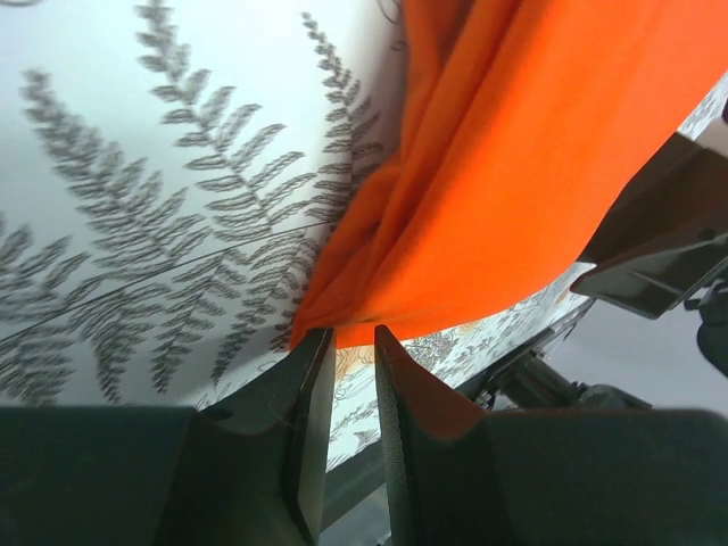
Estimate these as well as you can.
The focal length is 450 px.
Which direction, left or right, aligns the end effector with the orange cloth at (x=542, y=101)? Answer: right
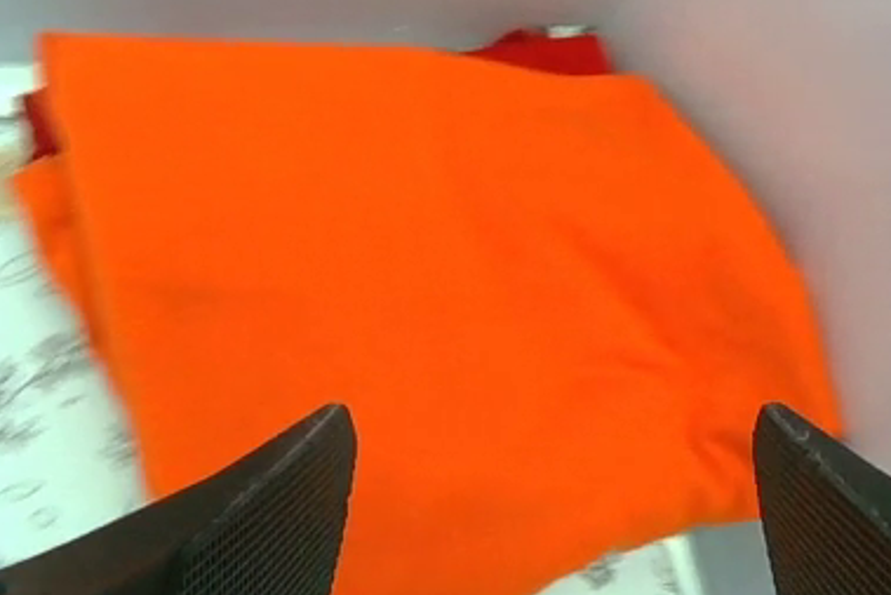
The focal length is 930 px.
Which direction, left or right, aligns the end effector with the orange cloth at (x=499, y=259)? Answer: left
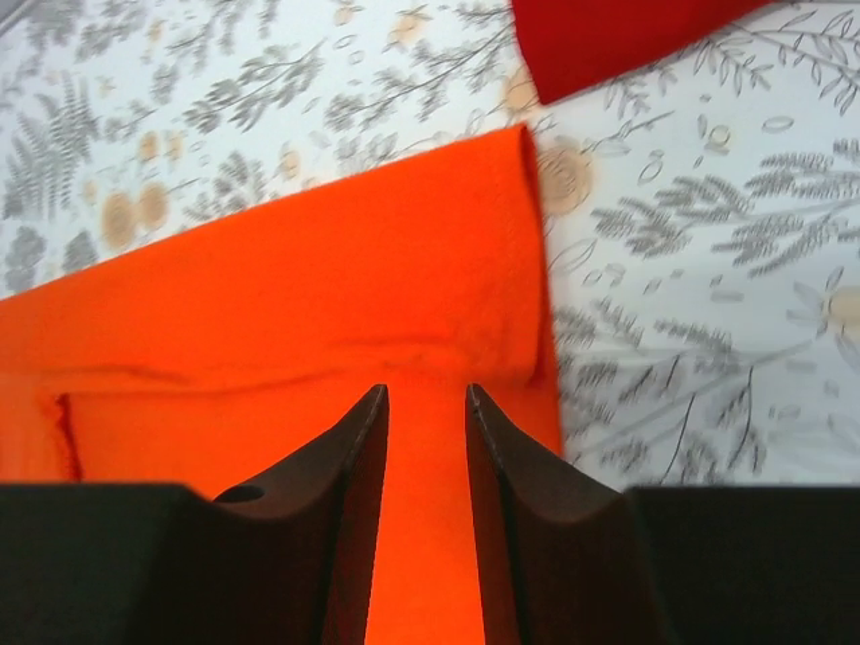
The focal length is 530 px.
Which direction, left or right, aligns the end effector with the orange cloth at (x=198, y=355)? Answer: left
